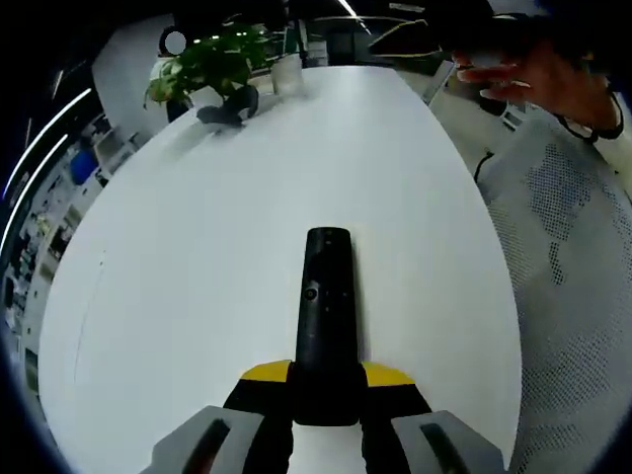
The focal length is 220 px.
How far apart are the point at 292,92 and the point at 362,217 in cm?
53.8

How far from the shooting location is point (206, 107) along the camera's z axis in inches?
14.28

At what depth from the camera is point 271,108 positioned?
0.480m

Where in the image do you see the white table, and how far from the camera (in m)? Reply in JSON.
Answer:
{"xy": [176, 280], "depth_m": 0.196}

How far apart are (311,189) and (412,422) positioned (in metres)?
0.234

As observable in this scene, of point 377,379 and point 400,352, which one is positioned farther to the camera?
point 400,352

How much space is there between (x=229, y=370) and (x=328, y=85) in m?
0.772

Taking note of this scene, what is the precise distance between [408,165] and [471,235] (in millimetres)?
127

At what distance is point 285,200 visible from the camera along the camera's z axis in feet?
0.791

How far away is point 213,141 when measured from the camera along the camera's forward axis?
1.341 ft

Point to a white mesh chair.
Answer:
(576, 299)

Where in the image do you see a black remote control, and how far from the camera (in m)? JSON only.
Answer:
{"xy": [326, 304], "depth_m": 0.126}

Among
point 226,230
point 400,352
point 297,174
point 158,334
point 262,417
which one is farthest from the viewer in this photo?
point 297,174

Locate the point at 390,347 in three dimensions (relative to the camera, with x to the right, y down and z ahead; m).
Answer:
(0.053, 0.080, 0.133)

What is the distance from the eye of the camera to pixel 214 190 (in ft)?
0.915

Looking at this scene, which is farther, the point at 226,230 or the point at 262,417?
the point at 226,230

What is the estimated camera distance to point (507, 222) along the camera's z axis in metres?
0.179

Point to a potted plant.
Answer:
(212, 61)

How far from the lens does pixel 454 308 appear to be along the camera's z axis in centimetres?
14.1

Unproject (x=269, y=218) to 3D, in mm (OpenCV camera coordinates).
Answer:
(-49, -20, 227)

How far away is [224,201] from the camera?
0.260m
